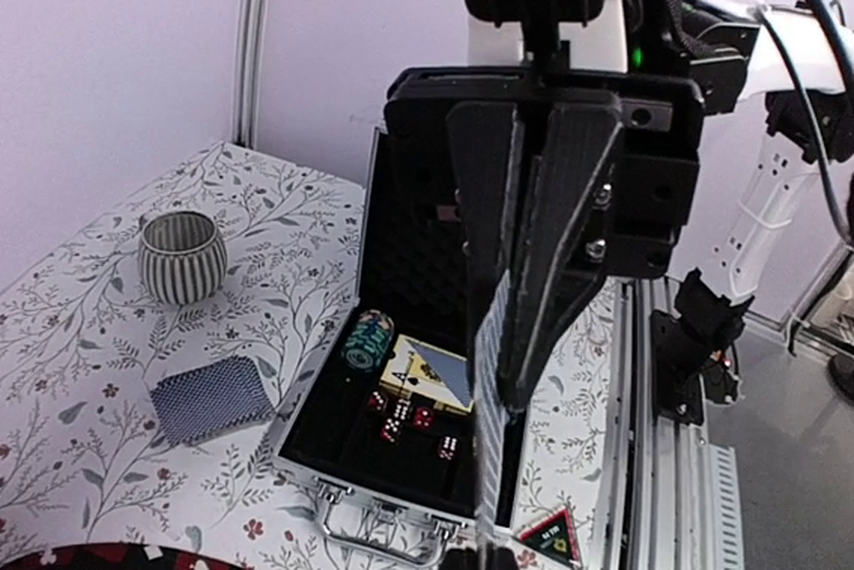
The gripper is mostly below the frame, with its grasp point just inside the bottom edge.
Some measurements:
**Question:** Before grasping, in my camera's picture, do I need to go up or down to point straight at the card at (492, 390)?
**Answer:** Up, in the camera frame.

**Question:** How far must the end effector move forward until its tips are level with the card at (492, 390)?
**Answer:** It's 3.0 cm.

